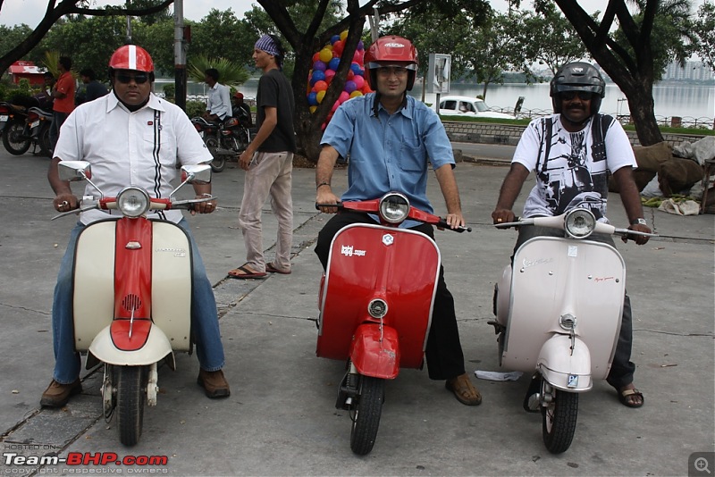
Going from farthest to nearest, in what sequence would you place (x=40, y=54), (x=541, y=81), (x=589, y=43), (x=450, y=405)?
(x=40, y=54)
(x=541, y=81)
(x=589, y=43)
(x=450, y=405)

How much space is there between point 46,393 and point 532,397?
231 centimetres

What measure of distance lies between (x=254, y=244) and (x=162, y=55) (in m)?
51.3

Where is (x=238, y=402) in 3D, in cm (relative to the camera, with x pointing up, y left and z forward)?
(-82, 60, 400)

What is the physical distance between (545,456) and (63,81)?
11515 mm

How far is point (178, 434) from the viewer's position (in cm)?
361

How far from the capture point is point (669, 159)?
35.4 ft

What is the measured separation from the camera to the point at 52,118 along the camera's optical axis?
45.0ft

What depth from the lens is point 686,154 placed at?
1083cm

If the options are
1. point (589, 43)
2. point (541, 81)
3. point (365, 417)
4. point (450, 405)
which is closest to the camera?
point (365, 417)

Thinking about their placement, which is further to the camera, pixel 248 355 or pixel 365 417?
pixel 248 355

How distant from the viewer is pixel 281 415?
3863 millimetres

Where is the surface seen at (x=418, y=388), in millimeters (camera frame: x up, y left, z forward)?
(-807, -330, 4305)

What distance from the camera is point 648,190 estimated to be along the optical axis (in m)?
10.9

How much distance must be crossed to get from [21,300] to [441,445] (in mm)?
3356

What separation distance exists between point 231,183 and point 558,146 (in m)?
8.14

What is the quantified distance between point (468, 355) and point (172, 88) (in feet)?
116

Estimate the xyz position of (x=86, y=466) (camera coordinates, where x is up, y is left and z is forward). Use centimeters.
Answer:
(-94, 112, 329)

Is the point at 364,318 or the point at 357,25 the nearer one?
the point at 364,318

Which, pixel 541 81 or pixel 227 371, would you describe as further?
pixel 541 81

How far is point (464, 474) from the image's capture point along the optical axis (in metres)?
3.34

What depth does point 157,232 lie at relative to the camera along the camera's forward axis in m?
3.70

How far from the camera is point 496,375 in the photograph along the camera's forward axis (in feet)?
14.6
